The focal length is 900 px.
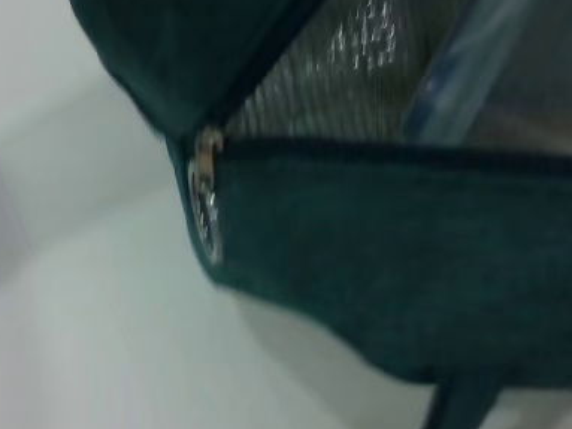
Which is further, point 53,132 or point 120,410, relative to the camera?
point 53,132

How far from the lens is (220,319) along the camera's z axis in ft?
1.211

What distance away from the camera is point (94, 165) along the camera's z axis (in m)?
0.411

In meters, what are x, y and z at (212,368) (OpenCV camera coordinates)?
(-0.029, 0.062, 0.361)

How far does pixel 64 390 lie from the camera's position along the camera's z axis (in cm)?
36.9

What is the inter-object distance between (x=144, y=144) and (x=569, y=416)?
0.706ft

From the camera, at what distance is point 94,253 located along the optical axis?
15.42 inches

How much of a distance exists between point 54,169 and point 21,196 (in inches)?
0.74

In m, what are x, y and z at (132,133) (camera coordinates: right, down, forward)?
(-0.070, -0.037, 0.416)

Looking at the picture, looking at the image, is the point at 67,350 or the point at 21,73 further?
the point at 21,73

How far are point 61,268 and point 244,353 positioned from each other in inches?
3.59

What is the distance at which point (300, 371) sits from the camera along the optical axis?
1.163 feet

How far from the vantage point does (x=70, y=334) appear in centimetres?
37.8

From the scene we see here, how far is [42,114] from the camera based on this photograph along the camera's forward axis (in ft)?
1.407

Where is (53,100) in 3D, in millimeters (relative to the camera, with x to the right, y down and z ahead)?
(-110, -53, 432)

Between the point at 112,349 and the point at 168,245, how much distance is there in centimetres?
4.9

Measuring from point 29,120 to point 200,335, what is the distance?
14.0 centimetres

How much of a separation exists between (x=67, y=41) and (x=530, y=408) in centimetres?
27.8

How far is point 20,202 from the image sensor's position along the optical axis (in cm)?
40.8

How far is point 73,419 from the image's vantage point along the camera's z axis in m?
0.363
